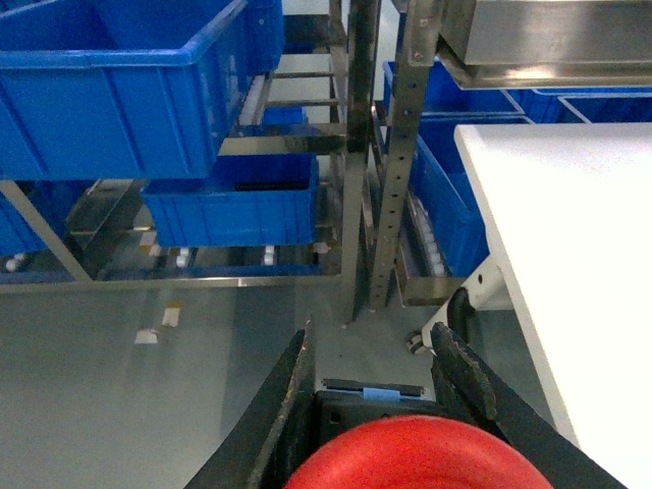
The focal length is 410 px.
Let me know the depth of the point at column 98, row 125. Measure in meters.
approx. 0.518 m

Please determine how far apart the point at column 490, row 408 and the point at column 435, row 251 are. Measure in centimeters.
approx. 94.3 cm

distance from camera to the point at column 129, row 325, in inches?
approx. 48.5 in

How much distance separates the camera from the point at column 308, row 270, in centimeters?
approx. 103.3 cm

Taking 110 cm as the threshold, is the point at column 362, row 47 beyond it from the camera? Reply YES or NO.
NO

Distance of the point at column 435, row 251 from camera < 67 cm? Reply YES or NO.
NO

